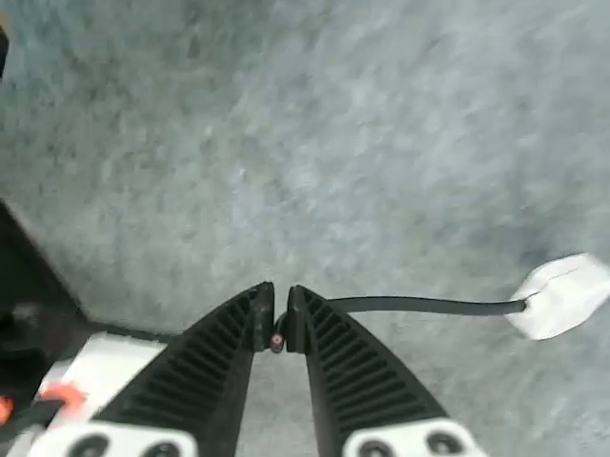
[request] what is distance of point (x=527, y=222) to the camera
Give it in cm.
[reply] 19.7 centimeters
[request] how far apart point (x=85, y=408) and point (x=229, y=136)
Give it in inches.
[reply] 7.4 inches
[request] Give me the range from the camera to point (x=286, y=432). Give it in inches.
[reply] 11.1 inches
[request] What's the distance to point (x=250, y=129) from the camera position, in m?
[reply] 0.181 meters
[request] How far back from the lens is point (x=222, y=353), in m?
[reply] 0.098 meters
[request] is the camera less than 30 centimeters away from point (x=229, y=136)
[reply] Yep
